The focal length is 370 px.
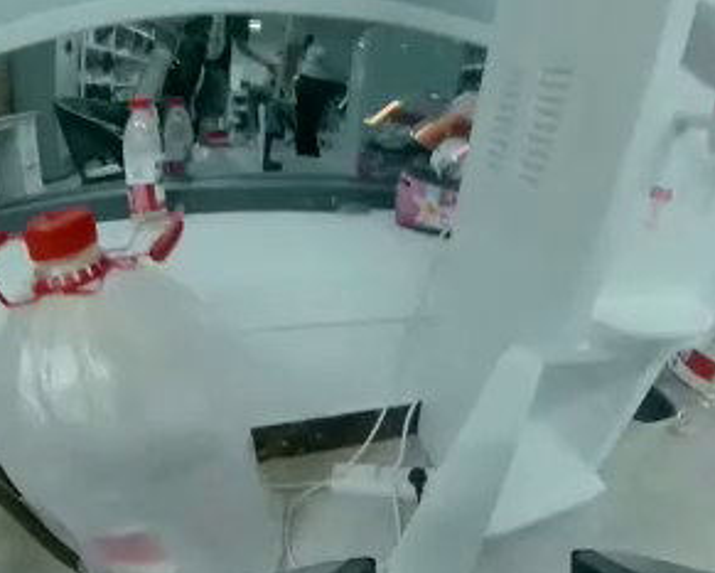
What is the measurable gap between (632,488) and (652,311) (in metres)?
0.534

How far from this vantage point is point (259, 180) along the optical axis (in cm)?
83.1

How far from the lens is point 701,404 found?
2.082 feet

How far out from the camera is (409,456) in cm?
65.2

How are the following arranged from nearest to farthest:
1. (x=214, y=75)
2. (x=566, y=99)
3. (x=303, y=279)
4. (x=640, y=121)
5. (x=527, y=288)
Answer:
1. (x=640, y=121)
2. (x=566, y=99)
3. (x=527, y=288)
4. (x=303, y=279)
5. (x=214, y=75)

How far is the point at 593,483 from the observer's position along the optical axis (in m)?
0.550

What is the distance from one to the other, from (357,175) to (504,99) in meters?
0.537

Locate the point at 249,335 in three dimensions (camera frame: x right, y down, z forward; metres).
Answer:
(-0.170, 0.072, 0.593)

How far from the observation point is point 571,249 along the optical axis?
0.295 m

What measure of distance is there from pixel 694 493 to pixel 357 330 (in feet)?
2.730

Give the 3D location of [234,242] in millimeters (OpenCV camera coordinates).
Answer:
(-211, -79, 670)

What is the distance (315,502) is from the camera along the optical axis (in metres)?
0.579

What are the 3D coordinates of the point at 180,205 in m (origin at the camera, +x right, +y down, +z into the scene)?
(-0.352, -0.168, 0.763)

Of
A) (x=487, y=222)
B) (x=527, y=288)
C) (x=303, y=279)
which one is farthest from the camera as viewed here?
(x=303, y=279)

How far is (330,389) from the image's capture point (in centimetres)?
65.3

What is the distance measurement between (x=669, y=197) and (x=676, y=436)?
0.796m

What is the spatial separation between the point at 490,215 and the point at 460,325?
0.160 m

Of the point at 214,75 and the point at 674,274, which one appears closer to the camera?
the point at 674,274

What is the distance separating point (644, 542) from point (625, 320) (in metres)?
0.534

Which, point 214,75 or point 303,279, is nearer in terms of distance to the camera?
point 303,279

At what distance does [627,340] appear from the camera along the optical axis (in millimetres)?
301

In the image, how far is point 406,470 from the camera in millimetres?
620

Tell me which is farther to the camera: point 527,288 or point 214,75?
point 214,75
